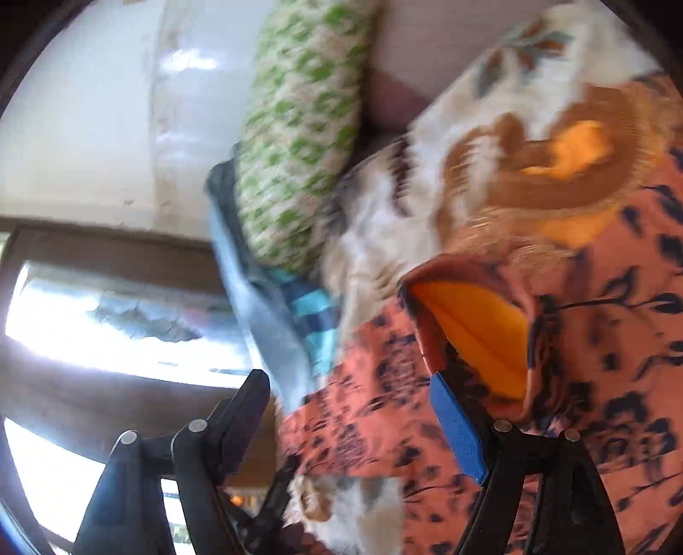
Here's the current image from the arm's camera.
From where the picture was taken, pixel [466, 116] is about 21.6 cm away.
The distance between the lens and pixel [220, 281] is 101.1 cm.
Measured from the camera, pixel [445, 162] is 24.5 cm away.
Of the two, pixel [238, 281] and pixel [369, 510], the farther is pixel [238, 281].
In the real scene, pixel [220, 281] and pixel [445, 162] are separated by 99.7 cm, point to point.
